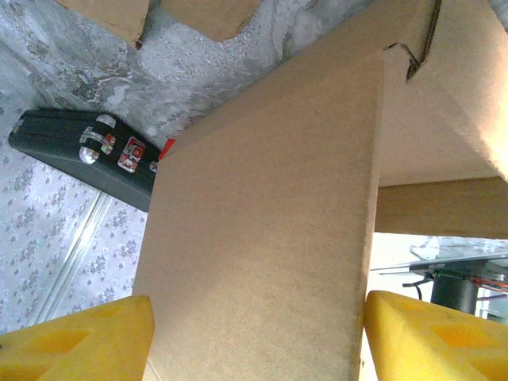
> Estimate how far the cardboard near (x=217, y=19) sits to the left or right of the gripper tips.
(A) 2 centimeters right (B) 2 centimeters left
(B) 2 centimeters left
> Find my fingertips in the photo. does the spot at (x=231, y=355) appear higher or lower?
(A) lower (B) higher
(A) lower
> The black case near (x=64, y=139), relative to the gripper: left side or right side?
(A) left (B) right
(A) left
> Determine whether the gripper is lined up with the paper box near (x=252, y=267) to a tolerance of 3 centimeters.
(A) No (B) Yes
(B) Yes
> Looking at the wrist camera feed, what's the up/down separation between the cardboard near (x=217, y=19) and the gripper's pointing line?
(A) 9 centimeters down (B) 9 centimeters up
(B) 9 centimeters up
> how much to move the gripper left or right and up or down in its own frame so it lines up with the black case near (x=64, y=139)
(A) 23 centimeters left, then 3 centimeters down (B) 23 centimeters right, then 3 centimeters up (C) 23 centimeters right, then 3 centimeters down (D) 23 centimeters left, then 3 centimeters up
(A) 23 centimeters left, then 3 centimeters down
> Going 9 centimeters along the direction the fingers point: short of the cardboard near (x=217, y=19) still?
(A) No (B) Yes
(B) Yes
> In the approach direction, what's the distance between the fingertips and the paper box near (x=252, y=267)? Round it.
4 centimeters
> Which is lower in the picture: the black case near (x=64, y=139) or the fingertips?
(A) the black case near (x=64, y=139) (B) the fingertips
(B) the fingertips
